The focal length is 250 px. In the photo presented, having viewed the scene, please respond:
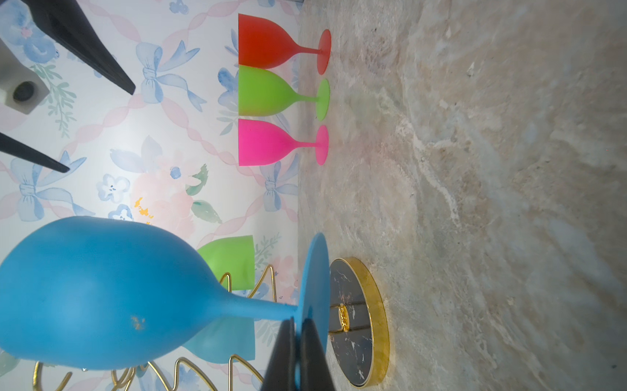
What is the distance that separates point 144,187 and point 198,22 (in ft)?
1.418

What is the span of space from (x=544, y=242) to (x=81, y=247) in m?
0.230

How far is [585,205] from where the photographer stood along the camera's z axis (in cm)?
13.6

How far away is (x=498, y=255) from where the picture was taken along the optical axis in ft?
0.577

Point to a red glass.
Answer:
(273, 41)

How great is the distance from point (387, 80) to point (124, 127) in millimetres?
639

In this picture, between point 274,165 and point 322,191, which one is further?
point 274,165

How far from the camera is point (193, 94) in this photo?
63.2cm

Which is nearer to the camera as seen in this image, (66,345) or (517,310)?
(66,345)

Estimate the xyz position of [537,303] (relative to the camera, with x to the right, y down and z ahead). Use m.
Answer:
(0.131, 0.060, 0.155)

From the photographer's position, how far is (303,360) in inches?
2.83

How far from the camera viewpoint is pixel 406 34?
0.858 feet

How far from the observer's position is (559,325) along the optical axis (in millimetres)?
145

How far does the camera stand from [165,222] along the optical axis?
0.623 meters

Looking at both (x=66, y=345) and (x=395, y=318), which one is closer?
(x=66, y=345)

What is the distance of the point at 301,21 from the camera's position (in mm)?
647

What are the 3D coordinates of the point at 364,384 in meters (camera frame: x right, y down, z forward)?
(0.061, 0.213, 0.304)

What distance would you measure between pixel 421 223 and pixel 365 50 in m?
0.235
